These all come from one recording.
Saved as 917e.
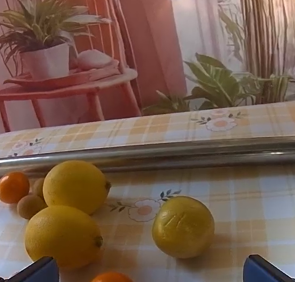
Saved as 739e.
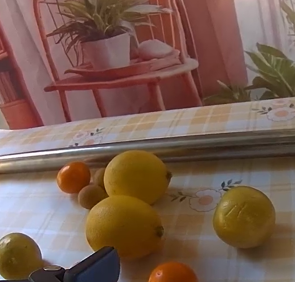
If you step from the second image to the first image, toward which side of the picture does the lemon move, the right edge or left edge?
Left edge
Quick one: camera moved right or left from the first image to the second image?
Left
